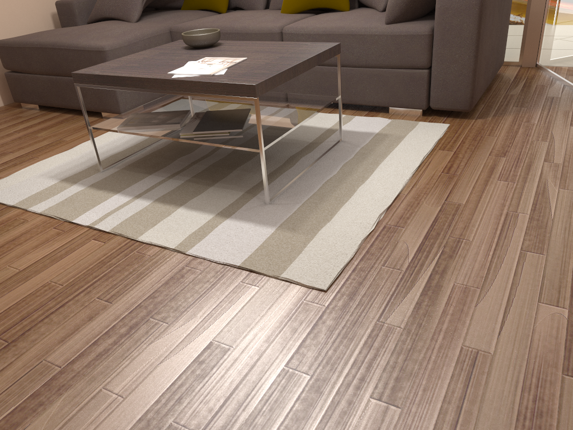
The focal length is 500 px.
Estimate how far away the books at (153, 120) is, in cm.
265.1
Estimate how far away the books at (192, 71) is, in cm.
236.9
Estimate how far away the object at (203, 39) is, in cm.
285.2
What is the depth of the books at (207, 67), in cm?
237.4
